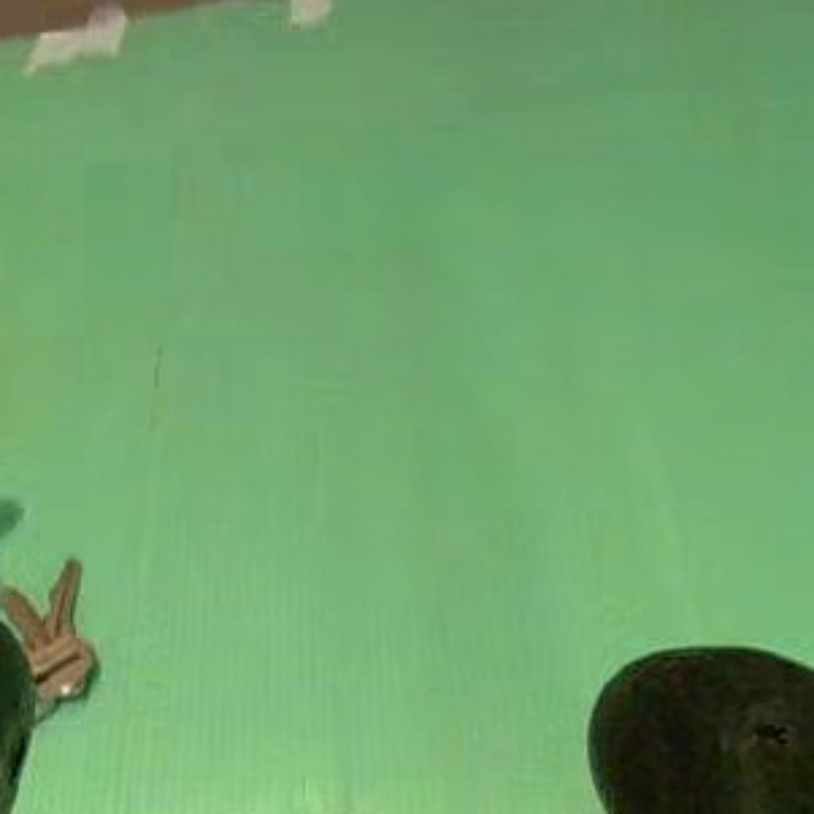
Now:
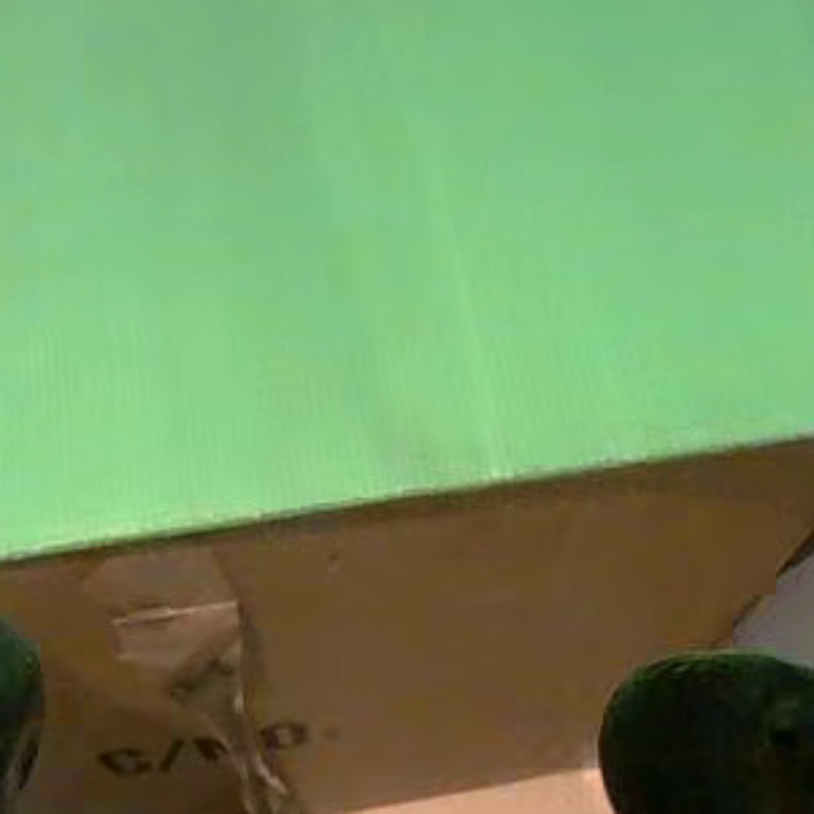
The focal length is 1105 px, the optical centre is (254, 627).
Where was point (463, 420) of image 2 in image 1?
out of view
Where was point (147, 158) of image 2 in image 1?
[322, 482]
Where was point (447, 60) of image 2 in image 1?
[669, 401]
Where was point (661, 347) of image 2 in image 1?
out of view
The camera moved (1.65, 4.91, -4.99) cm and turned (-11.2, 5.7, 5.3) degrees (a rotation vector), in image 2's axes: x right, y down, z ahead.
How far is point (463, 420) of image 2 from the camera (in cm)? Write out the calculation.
Match in image 1: out of view, so can't triangulate
Depth by eye ≈ 32.2 cm
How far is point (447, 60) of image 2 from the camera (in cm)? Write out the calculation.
Match in image 1: (669, 401)
Lens distortion: small
With the camera's turn undone = (669, 401) rotated by (11.2, -5.7, -5.3) degrees = (537, 140)
Shift in x = 537 - 447 = 90 px
Pixels from centre = 537 - 254 = 283 px
Depth = (focal length · move right - pixels from centre · move ahead) / shift = (1105 · 1.65 - 283 · (-4.99)) / 90 = (1823.25 - (-1412.17)) / 90 = 3235.42 / 90 = 35.9 cm
